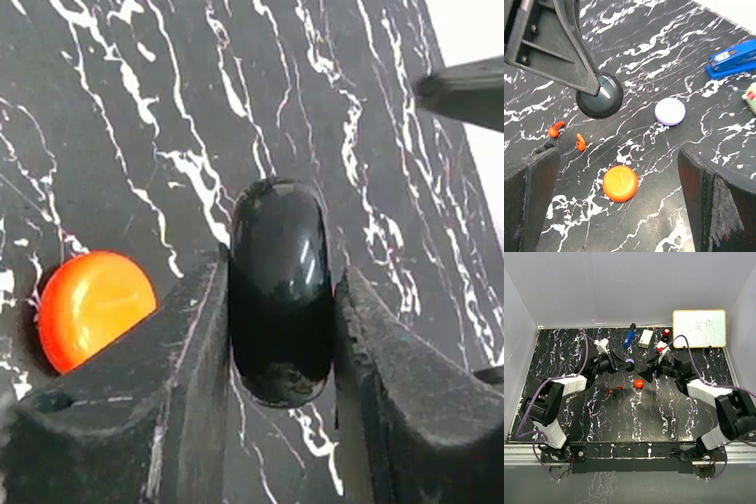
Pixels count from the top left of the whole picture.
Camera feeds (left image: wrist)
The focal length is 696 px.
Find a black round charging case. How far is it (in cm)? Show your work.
Pixel: (282, 245)
Edge pixels: (274, 179), (286, 407)
Size in the image = sqrt((286 - 274)**2 + (407 - 179)**2) = 228 px
Actual size ~ 4.6 cm
Depth = focal length * actual size / size in the image = 696 * 4.6 / 228 = 14.0 cm
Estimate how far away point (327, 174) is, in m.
0.449
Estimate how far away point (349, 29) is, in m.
0.510
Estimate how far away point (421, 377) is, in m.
0.086
